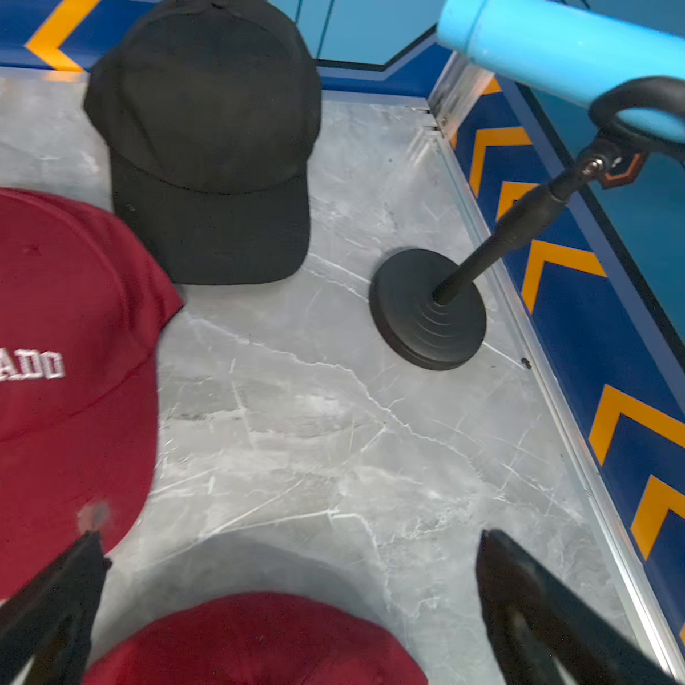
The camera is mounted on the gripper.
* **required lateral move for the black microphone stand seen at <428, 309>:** right
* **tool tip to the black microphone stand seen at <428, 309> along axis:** 26 centimetres
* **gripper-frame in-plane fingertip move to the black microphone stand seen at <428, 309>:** right: 12 centimetres; down: 5 centimetres
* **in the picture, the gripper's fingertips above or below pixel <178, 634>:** above
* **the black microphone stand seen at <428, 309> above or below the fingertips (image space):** above
